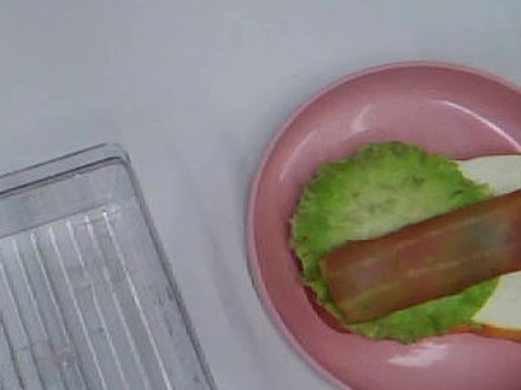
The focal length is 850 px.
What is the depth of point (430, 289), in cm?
46.4
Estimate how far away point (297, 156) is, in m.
0.50
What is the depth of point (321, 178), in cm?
47.9
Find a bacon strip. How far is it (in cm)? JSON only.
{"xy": [430, 259], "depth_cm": 46.5}
